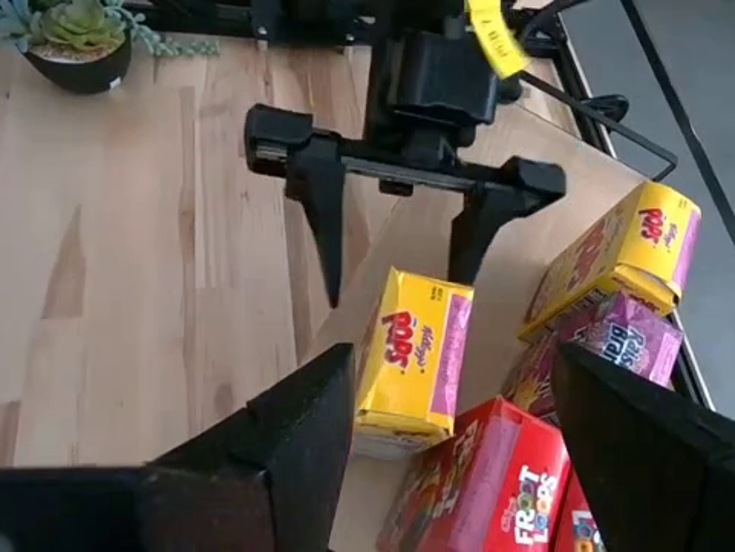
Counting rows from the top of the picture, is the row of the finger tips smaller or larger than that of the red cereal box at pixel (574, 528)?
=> Smaller
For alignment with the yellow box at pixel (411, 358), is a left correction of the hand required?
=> Yes
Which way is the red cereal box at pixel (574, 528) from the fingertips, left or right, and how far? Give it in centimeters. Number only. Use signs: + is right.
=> 5.5
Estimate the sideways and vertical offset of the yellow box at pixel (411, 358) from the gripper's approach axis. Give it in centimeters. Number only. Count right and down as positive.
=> [-1.1, 5.3]
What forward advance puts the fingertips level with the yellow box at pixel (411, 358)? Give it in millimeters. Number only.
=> 93
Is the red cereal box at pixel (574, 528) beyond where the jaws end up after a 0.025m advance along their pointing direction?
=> Yes
